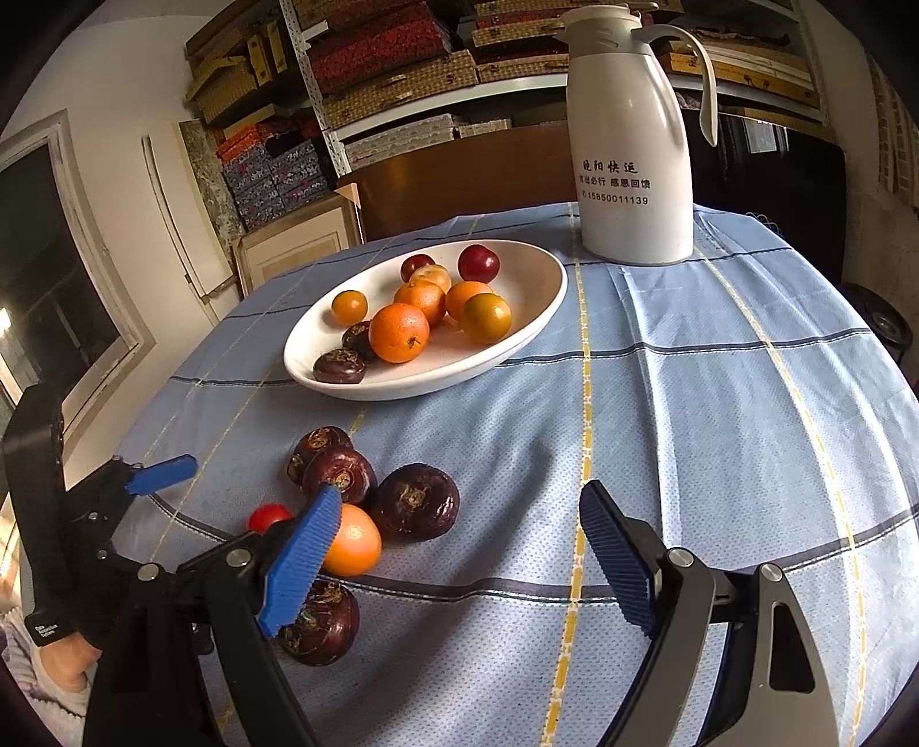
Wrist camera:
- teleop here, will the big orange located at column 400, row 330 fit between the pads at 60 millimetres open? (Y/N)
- Y
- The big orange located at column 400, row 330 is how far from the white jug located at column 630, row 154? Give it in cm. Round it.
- 27 centimetres
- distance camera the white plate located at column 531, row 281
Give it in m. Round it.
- 0.31 metres
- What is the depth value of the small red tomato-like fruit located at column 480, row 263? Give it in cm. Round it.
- 32 centimetres
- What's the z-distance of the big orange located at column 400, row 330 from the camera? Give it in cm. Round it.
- 25 centimetres
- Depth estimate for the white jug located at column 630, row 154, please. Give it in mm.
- 251 millimetres
